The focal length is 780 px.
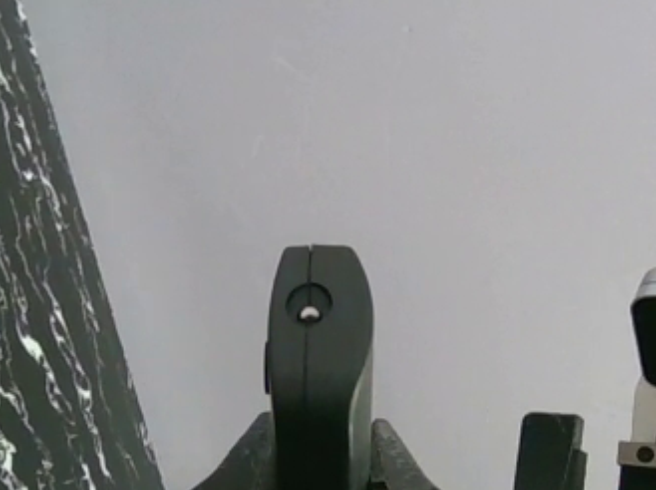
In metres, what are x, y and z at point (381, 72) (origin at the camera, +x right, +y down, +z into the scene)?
(0.052, -0.164, 0.770)

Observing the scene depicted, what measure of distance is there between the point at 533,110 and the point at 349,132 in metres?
0.177

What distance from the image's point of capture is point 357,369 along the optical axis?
94 millimetres

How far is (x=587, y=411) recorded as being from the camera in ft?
2.476

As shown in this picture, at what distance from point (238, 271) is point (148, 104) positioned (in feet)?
0.606

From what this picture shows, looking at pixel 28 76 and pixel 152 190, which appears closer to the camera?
pixel 28 76

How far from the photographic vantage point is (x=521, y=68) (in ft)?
2.500

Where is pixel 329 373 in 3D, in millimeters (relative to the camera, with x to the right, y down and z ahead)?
(0, 16, 94)

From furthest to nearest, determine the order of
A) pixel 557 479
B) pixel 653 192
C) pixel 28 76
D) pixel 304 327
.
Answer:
pixel 653 192, pixel 28 76, pixel 557 479, pixel 304 327

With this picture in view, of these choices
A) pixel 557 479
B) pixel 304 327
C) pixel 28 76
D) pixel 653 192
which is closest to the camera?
pixel 304 327

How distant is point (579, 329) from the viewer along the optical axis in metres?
0.756

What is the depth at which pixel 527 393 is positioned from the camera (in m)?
0.758

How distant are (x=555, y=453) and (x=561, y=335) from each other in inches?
20.00

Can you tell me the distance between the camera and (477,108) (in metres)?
0.764

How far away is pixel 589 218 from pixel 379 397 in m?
0.268

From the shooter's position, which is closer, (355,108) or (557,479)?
(557,479)

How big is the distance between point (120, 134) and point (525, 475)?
23.92 inches

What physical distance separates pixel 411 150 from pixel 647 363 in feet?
1.638

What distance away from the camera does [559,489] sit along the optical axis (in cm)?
26.1

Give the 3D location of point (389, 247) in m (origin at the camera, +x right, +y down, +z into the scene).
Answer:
(0.061, 0.004, 0.767)

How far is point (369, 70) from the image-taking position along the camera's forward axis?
770 millimetres

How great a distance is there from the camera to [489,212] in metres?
0.762
